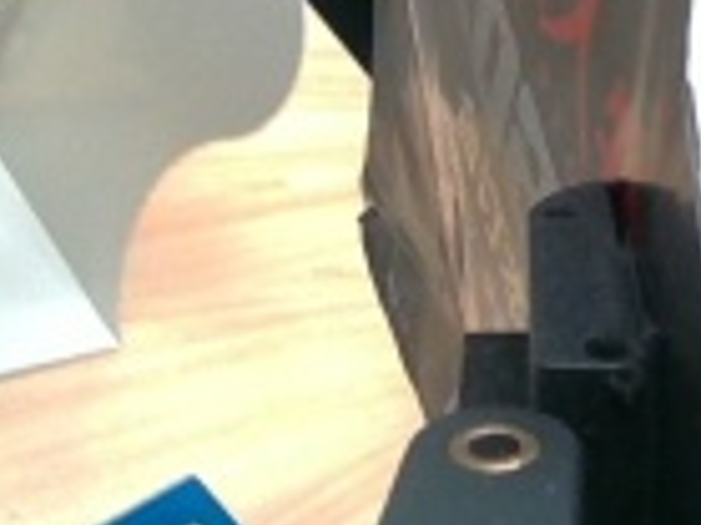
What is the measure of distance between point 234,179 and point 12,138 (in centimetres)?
12.1

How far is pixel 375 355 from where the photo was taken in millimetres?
536

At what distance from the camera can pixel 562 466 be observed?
0.070m

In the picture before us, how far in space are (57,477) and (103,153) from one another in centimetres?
12.4

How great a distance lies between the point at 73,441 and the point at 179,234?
0.131 m

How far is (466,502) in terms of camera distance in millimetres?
68

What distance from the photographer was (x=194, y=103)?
409 millimetres

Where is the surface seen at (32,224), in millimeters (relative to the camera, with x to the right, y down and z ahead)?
(-126, -16, 473)

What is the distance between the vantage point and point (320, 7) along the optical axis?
1766 millimetres

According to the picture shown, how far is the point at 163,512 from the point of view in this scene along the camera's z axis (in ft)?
1.186

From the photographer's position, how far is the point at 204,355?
0.477 m

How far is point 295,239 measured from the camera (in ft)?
1.845

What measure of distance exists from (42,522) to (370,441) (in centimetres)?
15.3

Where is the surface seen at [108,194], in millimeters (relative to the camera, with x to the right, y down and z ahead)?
(-91, -27, 445)

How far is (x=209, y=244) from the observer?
0.525m

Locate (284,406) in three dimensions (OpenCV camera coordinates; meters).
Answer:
(-0.026, 0.061, 0.482)
